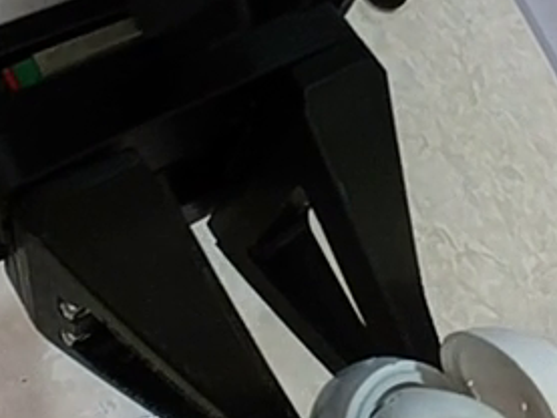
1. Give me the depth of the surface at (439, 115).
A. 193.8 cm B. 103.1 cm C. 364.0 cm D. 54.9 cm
D
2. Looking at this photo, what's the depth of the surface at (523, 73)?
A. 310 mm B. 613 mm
B
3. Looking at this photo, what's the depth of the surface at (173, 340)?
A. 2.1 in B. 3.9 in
B
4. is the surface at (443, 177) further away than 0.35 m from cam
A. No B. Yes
B
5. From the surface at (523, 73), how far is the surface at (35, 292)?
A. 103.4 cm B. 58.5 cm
B
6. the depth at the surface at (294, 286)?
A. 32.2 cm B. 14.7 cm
B
